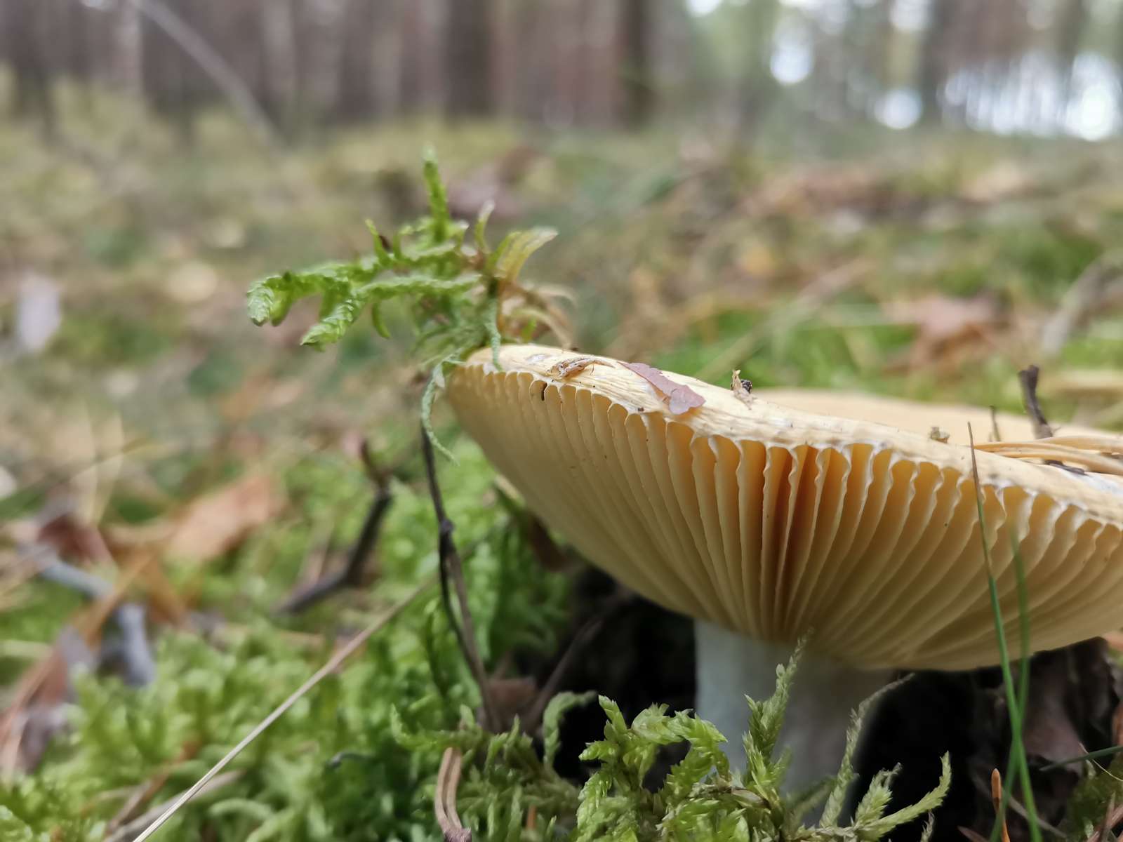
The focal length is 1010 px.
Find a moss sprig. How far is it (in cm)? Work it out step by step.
Position in the image: (429, 289)
Endpoints: (247, 300), (548, 297)
Span in the image = sqrt((548 - 247)^2 + (300 - 297)^2) = 301 px
Actual span: about 3.3 cm
Distance from the camera = focal length * actual span / span in the image = 1010 * 3.3 / 301 = 11.1 cm
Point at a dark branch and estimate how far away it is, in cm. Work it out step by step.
Position in the image: (457, 583)
Endpoints: (421, 430), (488, 729)
Span in the image = sqrt((488 - 421)^2 + (729 - 430)^2) = 306 px
Actual span: about 3.4 cm
Distance from the camera = focal length * actual span / span in the image = 1010 * 3.4 / 306 = 11.2 cm
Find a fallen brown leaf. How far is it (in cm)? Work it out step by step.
Position in the image: (224, 519)
Endpoints: (168, 553), (274, 488)
Span in the image = sqrt((274 - 168)^2 + (553 - 488)^2) = 124 px
Actual span: about 2.6 cm
Distance from the camera = focal length * actual span / span in the image = 1010 * 2.6 / 124 = 21.2 cm
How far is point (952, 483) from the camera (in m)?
0.082
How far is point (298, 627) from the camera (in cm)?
16.5
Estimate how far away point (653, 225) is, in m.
0.288
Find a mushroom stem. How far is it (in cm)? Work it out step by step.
Position in the image: (804, 705)
Endpoints: (699, 658), (845, 730)
Span in the image = sqrt((845 - 699)^2 + (730 - 658)^2) = 163 px
Actual span: about 1.9 cm
Distance from the camera = focal length * actual span / span in the image = 1010 * 1.9 / 163 = 11.8 cm
